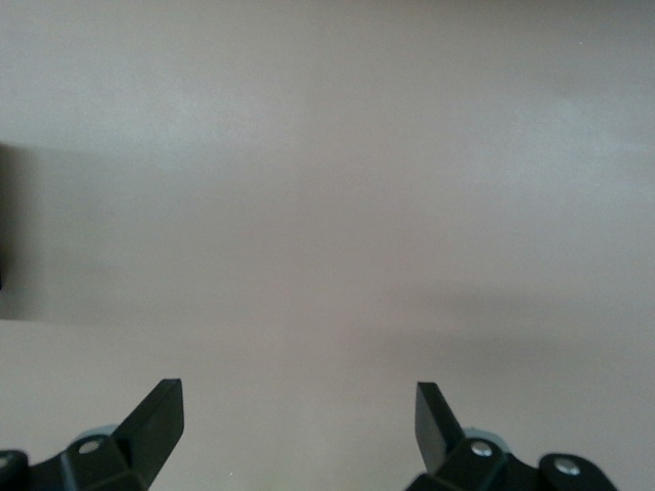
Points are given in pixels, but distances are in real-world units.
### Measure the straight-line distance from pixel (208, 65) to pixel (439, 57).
Around 314 mm.

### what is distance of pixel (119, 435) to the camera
Around 115 mm.

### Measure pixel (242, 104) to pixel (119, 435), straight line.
Around 499 mm.

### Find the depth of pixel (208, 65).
Around 535 mm.

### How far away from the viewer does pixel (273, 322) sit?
Around 589 mm.

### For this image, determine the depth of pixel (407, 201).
Around 563 mm.

